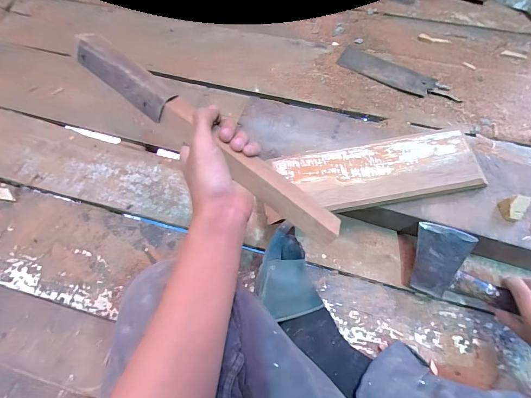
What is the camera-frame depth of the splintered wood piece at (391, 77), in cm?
67.4
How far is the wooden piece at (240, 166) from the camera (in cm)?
30.9
